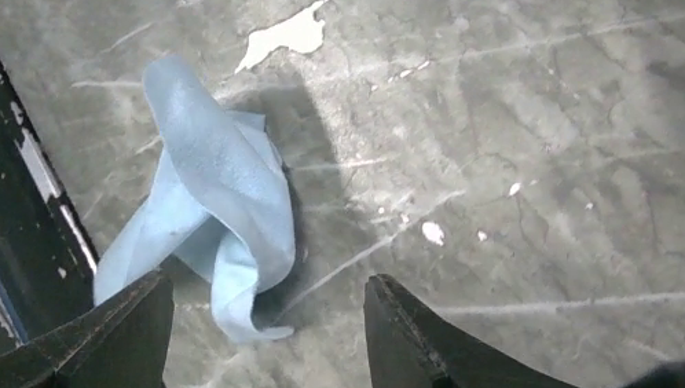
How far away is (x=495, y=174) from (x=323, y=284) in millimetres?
70

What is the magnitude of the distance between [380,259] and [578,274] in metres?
0.061

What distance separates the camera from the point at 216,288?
20.3cm

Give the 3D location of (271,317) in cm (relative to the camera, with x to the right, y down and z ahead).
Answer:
(-2.7, 4.6, 22.2)

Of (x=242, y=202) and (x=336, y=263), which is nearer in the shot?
(x=242, y=202)

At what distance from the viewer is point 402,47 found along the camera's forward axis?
193 millimetres

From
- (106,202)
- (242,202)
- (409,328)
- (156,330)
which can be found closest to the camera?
(409,328)

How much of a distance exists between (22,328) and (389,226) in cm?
18.9

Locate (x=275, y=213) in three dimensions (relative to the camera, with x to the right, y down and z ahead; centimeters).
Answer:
(-2.2, 0.6, 18.9)

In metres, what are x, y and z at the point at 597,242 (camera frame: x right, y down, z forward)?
(0.074, 0.014, 0.179)

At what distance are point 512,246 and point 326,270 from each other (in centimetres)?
6.3

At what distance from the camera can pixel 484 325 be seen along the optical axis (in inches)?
7.63

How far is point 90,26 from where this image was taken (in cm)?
23.7

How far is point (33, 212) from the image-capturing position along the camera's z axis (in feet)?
0.852

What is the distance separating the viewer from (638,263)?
0.578ft

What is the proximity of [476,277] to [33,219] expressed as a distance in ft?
0.641

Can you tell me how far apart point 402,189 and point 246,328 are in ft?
0.243

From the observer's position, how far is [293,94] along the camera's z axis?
0.208 metres

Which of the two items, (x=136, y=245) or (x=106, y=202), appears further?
(x=106, y=202)

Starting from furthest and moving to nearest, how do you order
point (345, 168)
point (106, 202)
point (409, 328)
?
1. point (106, 202)
2. point (345, 168)
3. point (409, 328)

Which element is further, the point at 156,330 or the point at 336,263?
the point at 336,263

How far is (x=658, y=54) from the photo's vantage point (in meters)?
0.168

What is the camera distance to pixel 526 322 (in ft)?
0.621
